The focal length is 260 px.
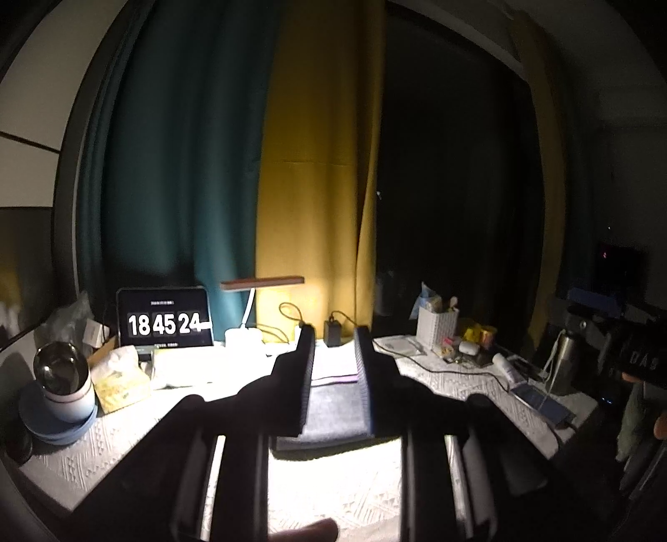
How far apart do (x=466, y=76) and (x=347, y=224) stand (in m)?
0.976

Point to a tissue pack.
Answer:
(121, 377)

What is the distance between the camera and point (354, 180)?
23.63 inches

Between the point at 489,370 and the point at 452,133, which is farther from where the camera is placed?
the point at 452,133

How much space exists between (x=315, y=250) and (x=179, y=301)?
367 millimetres

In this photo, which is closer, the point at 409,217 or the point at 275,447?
the point at 275,447

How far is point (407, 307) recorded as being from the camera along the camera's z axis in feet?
2.574

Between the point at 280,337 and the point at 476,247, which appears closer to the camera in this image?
the point at 280,337

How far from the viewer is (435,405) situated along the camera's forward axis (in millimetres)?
69

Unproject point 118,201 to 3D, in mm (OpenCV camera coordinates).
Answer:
(-545, -176, 465)

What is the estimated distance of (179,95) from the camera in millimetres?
460

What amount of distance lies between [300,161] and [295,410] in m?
0.579

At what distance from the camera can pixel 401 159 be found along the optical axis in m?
0.713

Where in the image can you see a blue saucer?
(33, 415)

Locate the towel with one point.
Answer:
[334, 411]

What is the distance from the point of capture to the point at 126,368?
0.333 meters

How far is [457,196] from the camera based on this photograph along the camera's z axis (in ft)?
2.681

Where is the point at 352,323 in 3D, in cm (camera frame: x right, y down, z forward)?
(6.0, 15.1, 71.6)

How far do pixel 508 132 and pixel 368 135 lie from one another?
939mm

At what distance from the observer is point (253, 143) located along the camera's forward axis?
55.9 centimetres
